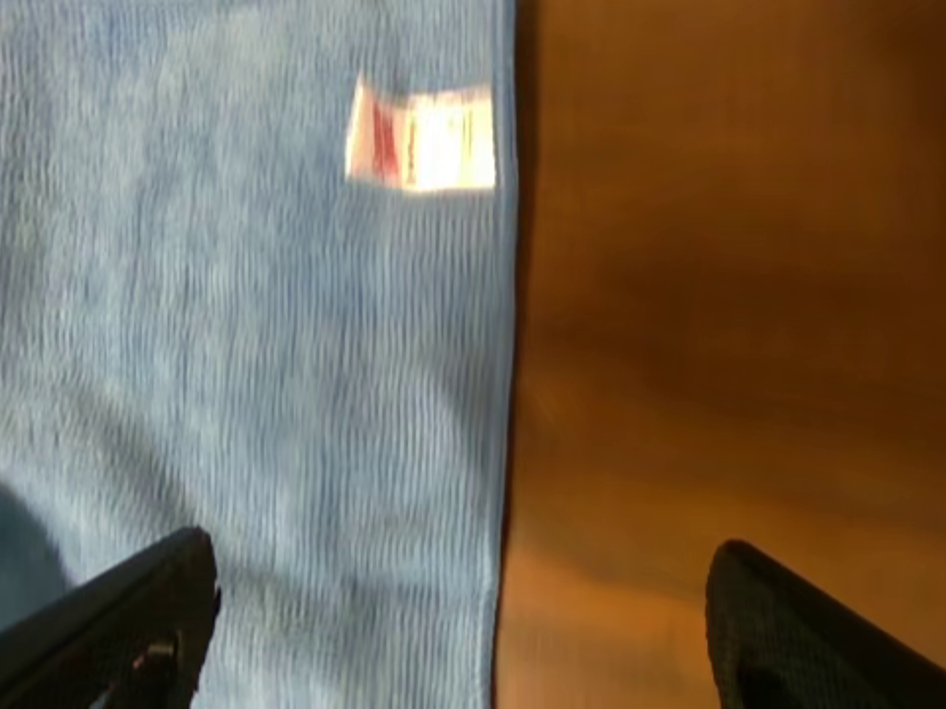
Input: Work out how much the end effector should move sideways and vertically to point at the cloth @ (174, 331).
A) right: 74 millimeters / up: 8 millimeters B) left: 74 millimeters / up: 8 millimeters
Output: B
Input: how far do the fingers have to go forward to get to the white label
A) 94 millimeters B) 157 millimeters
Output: A
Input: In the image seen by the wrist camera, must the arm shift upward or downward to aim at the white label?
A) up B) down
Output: A
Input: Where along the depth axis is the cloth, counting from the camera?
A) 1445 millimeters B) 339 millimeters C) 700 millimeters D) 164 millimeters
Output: D
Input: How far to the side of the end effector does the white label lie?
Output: left: 11 millimeters
